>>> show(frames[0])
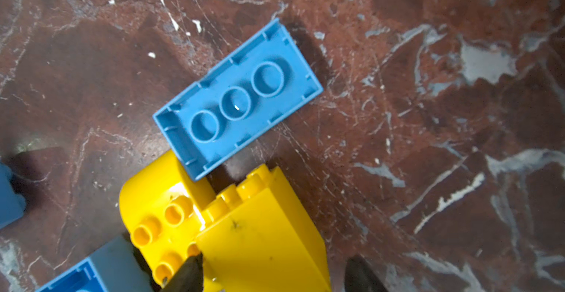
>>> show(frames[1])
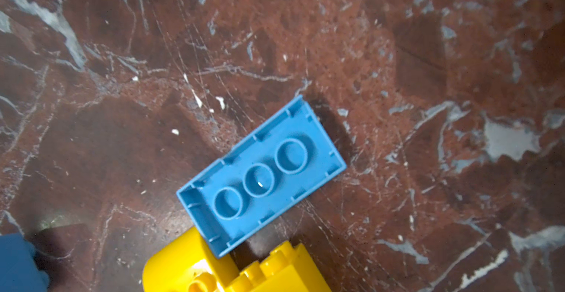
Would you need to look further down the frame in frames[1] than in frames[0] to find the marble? yes
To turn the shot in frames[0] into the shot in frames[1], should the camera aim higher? yes
